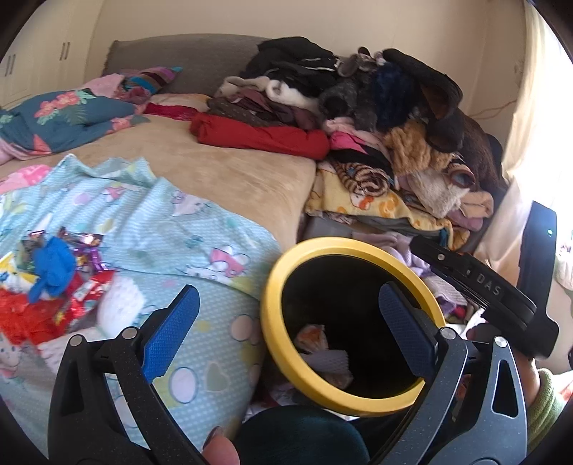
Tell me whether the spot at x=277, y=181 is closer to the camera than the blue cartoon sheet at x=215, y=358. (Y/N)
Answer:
N
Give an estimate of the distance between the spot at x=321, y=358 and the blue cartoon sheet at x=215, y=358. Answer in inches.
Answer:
They're about 10.2 in apart.
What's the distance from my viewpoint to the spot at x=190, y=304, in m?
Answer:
It's about 0.096 m away.
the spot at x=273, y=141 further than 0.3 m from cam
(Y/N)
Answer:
Y
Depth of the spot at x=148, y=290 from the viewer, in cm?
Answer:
20.8 cm.
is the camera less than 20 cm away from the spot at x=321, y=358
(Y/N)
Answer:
N
